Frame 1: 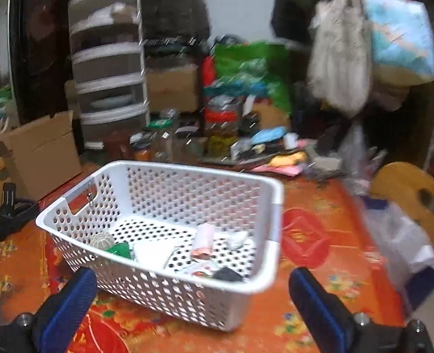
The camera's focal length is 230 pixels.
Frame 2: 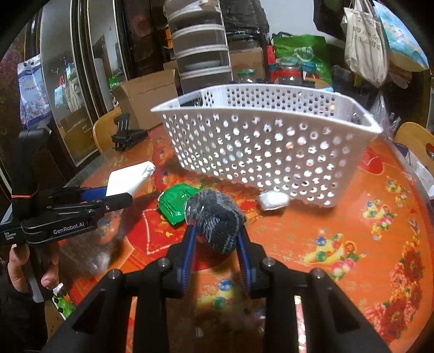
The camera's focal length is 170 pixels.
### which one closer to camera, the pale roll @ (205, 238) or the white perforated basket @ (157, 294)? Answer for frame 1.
The white perforated basket is in front.

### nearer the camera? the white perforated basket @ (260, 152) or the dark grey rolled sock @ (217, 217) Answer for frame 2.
Going with the dark grey rolled sock.

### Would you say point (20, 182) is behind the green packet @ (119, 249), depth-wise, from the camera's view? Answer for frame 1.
yes

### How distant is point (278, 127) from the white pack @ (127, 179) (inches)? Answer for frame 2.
Around 7.4 inches.

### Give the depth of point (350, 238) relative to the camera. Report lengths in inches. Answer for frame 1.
Around 15.8 inches.

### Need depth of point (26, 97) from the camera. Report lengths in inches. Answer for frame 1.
I'd estimate 30.9 inches.

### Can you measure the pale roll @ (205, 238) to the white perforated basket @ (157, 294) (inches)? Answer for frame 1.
roughly 5.8 inches

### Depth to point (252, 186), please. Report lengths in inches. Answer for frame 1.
14.0 inches or so.

